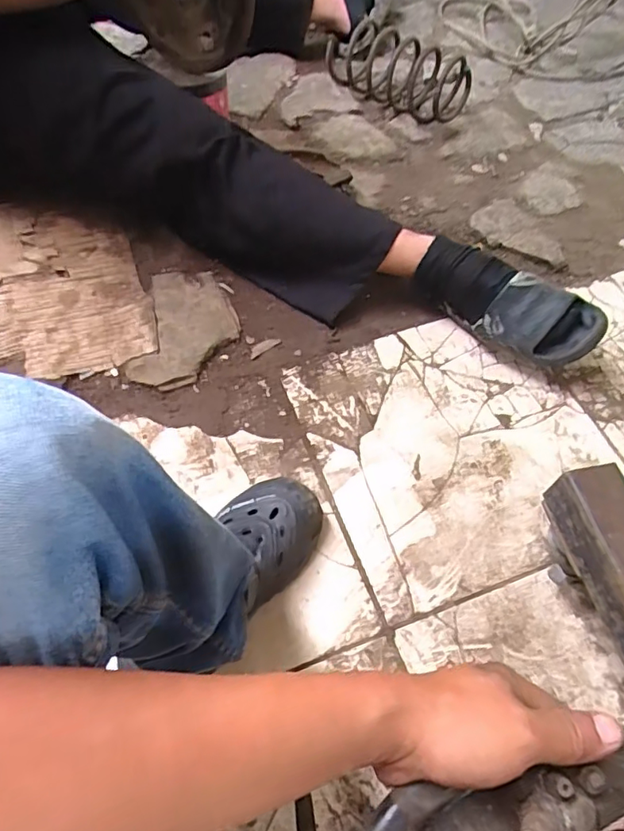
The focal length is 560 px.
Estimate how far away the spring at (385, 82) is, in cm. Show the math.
Endpoints: (327, 43), (467, 101)
True size ≈ 32.1 cm
Apparent size = √((467 - 327)² + (101 - 43)²) = 152 px
Distance = focal length · true size / apparent size = 560 · 32.1 / 152 = 118.3 cm
